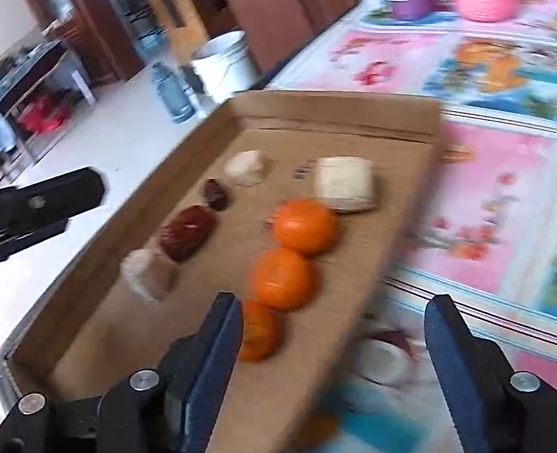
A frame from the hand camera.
Operator: Distance between the spot at (158, 10) and the cardboard tray located at (391, 137) please
Reply in plain English.
Robot: Measured in 3D, the distance from the spot at (158, 10) to the cardboard tray located at (391, 137) is 231.2 centimetres.
Operator: what is distance of the cardboard tray located at (391, 137) to the camera
Reply in plain English.
Robot: From where the picture was taken, the cardboard tray located at (391, 137) is about 28.0 centimetres away.
Operator: Tell me the distance between the spot at (515, 122) and the spot at (59, 79). Reply in plain English.
Robot: The direct distance between the spot at (515, 122) and the spot at (59, 79) works out to 438.7 centimetres.
Operator: Report the depth value at the spot at (91, 387). Reply in plain English.
Robot: In camera coordinates, the spot at (91, 387) has a depth of 23.9 centimetres.
Operator: Quick one: the spot at (104, 124) or the spot at (519, 387), which is farther out from the camera? Reply in plain English.
Robot: When the spot at (519, 387) and the spot at (104, 124) are compared by camera distance, the farther is the spot at (104, 124).
Operator: Tell me how far it is between the spot at (519, 387) and the spot at (104, 124). Reply in plain English.
Robot: The real-world distance between the spot at (519, 387) and the spot at (104, 124) is approximately 323.1 centimetres.
Operator: What's the camera's distance to the spot at (43, 246)? Reply in plain English.
Robot: Judging by eye, the spot at (43, 246) is 203.8 centimetres from the camera.
Operator: Where along the depth axis is the spot at (59, 79), counting from the camera? Reply in plain English.
Robot: The camera sees the spot at (59, 79) at a depth of 356.8 centimetres.
